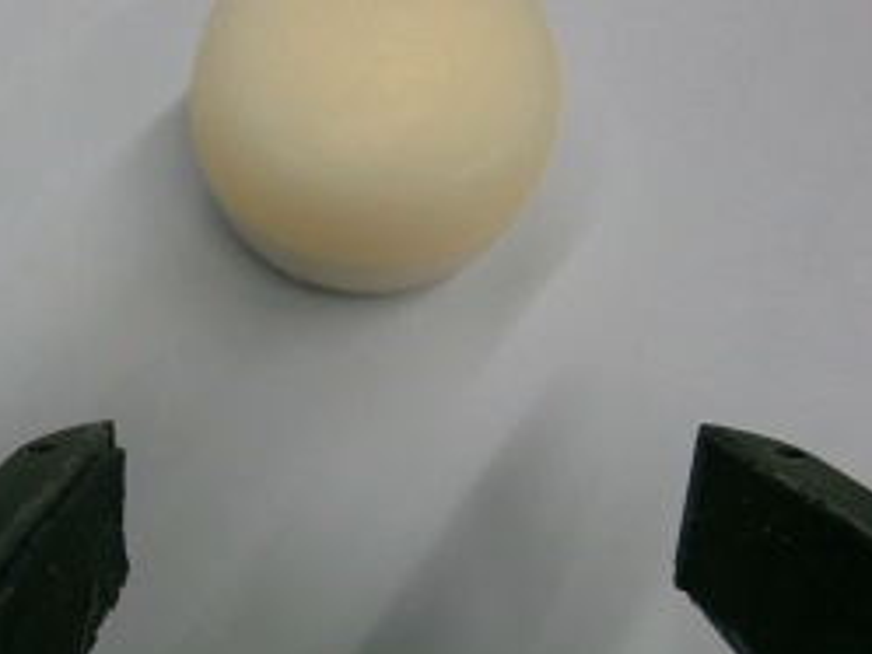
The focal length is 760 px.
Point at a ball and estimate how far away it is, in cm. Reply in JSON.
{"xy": [376, 134], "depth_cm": 12.8}
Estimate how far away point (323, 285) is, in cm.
15.0
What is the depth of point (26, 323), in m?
0.15
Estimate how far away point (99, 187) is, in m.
0.16
